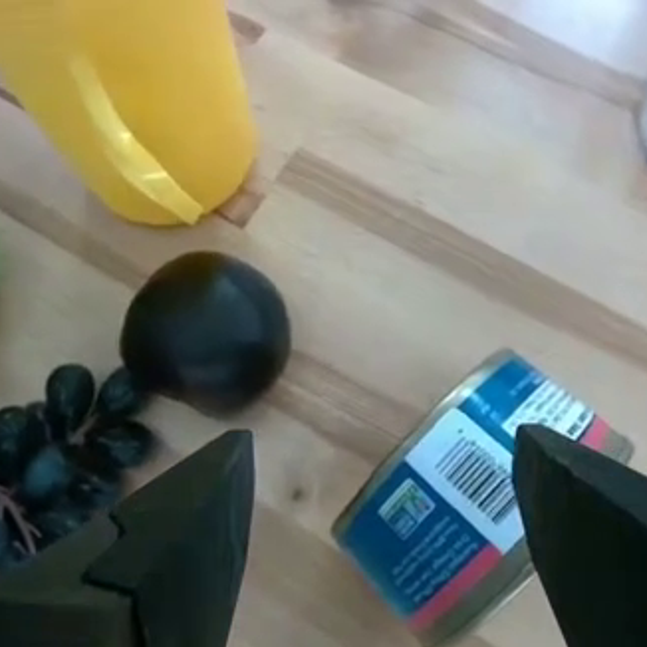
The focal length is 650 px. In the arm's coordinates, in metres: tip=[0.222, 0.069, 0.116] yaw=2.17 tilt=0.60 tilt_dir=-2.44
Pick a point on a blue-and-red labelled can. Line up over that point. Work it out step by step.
Blue-and-red labelled can: pixel (429, 528)
Where the gripper would land: (393, 477)
Error right in the picture ≈ 0.009 m
Error up in the picture ≈ -0.012 m
Picture right, in the arm's axes = (cos(yaw), sin(yaw)) = (cos(2.17), sin(2.17)) = (-0.564, 0.826)
Picture up, in the arm's axes = (-sin(yaw), cos(yaw)) = (-0.826, -0.564)
Move = error right × picture right + error up × picture up = 0.009 × (-0.564, 0.826) + (-0.012) × (-0.826, -0.564) = (0.005, 0.014) m
Target = tip + move = (0.222, 0.069) + (0.005, 0.014) = (0.227, 0.083) m
Length of the move = √(0.005² + 0.014²) = 0.015 m
Lined up already (within 0.02 m)? 0.015 < 0.02, so yes
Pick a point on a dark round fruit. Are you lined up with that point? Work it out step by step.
Dark round fruit: pixel (205, 338)
Where the gripper would land: (393, 477)
Error right in the picture ≈ -0.057 m
Error up in the picture ≈ 0.044 m
Picture right, in the arm's axes = (cos(yaw), sin(yaw)) = (cos(2.17), sin(2.17)) = (-0.564, 0.826)
Picture up, in the arm's axes = (-sin(yaw), cos(yaw)) = (-0.826, -0.564)
Move = error right × picture right + error up × picture up = -0.057 × (-0.564, 0.826) + 0.044 × (-0.826, -0.564) = (-0.004, -0.072) m
Target = tip + move = (0.222, 0.069) + (-0.004, -0.072) = (0.218, -0.003) m
Length of the move = √((-0.004)² + (-0.072)²) = 0.072 m
Lined up (within 0.02 m)? 0.072 ≥ 0.02, so no
